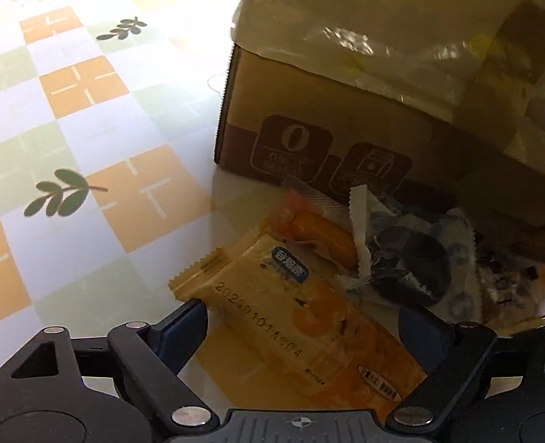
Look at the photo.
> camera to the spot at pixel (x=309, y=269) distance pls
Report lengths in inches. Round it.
7in.
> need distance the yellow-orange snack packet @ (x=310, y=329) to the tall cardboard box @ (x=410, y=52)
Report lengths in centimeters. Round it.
12cm.
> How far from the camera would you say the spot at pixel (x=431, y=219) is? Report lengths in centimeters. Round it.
19cm.
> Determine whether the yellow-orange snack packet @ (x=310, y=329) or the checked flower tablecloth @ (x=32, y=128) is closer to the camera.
The yellow-orange snack packet.
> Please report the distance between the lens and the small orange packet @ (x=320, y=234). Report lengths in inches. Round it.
7in.
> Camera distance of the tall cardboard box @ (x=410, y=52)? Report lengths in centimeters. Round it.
12cm.
